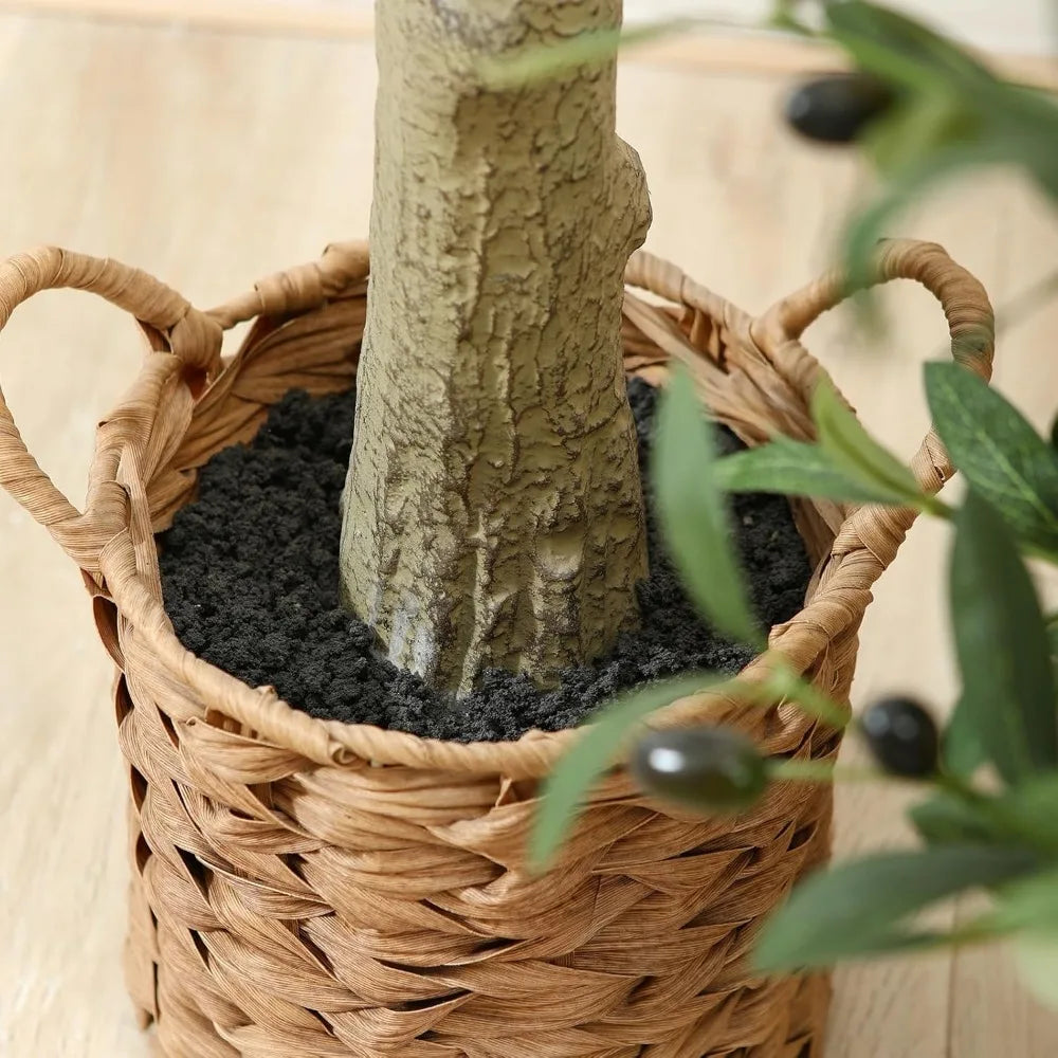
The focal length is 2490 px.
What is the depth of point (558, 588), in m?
0.701
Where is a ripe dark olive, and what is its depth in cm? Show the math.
Position in the image: (700, 768)
Endpoints: (632, 759), (767, 778)
Apparent size = sqrt((767 - 632)^2 + (778 - 759)^2) = 136 px
True size ≈ 2.4 cm
Distance from the camera = focal length * true size / apparent size = 2490 * 2.4 / 136 = 43.9 cm
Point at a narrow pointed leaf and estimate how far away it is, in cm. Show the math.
Position in the image: (877, 901)
Endpoints: (754, 954), (1034, 853)
Apparent size = sqrt((1034 - 754)^2 + (954 - 853)^2) = 298 px
True size ≈ 5.0 cm
Distance from the camera = focal length * true size / apparent size = 2490 * 5.0 / 298 = 41.8 cm
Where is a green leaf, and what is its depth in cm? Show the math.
Position in the image: (698, 511)
Endpoints: (673, 374), (730, 636)
Apparent size = sqrt((730 - 673)^2 + (636 - 374)^2) = 268 px
True size ≈ 4.8 cm
Distance from the camera = focal length * true size / apparent size = 2490 * 4.8 / 268 = 44.6 cm
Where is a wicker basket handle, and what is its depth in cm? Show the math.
Position in the image: (963, 350)
Endpoints: (880, 569), (903, 239)
Apparent size = sqrt((903 - 880)^2 + (569 - 239)^2) = 331 px
True size ≈ 9.4 cm
Distance from the camera = focal length * true size / apparent size = 2490 * 9.4 / 331 = 70.7 cm
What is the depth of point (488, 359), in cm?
64.9
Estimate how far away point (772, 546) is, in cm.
77.1
